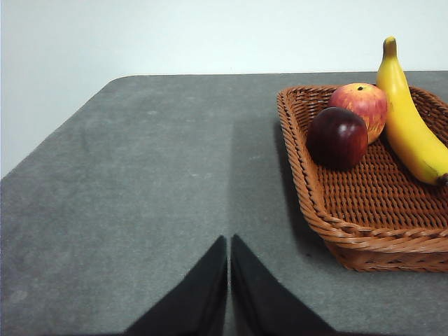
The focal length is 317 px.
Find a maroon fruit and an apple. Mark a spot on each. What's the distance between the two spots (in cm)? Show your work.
Maroon fruit: pixel (337, 139), depth ≈ 32.2 cm
Apple: pixel (360, 104), depth ≈ 35.1 cm
Gap across the image ≈ 5.3 cm
Depth gap = 35.1 − 32.2 = 2.9 cm
Straight-line distance = √(gap across the image² + depth gap²) = √(5.3² + 2.9²) = 6.0 cm
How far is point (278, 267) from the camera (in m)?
0.255
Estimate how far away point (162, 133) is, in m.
0.461
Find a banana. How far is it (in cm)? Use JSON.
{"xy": [406, 118], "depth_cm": 35.8}
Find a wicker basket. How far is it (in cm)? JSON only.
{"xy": [329, 224], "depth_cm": 20.9}
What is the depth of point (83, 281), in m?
0.248
